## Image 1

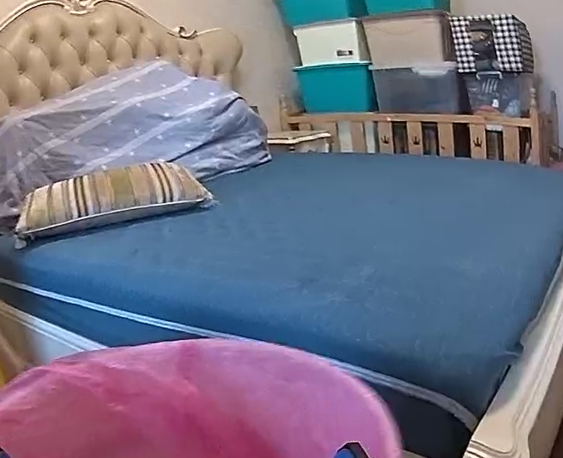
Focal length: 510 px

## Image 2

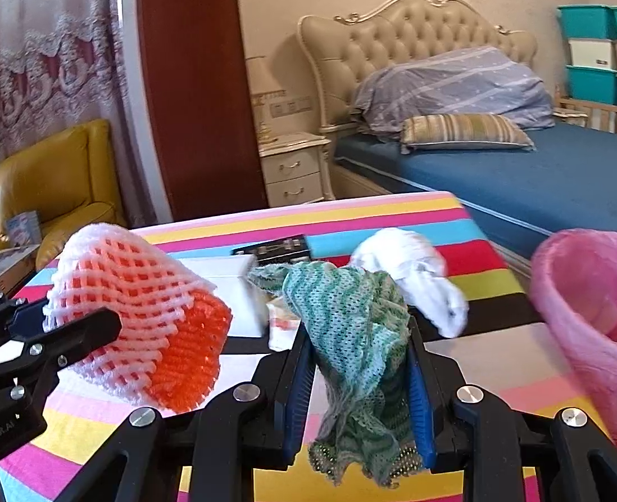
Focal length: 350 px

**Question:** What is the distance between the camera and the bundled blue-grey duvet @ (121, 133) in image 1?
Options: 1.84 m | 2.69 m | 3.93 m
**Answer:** 1.84 m

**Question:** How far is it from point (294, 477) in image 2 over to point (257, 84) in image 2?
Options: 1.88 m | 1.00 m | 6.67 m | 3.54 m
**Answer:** 1.88 m

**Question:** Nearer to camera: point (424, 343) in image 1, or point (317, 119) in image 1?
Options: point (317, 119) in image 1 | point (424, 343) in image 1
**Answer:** point (424, 343) in image 1

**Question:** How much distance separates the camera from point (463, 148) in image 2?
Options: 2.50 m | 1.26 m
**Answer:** 1.26 m

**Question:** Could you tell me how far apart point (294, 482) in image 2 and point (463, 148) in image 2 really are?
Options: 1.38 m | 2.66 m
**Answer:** 1.38 m

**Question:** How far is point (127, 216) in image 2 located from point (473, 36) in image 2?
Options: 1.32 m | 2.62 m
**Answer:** 2.62 m

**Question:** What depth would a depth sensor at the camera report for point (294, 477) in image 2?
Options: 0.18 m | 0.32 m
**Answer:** 0.18 m

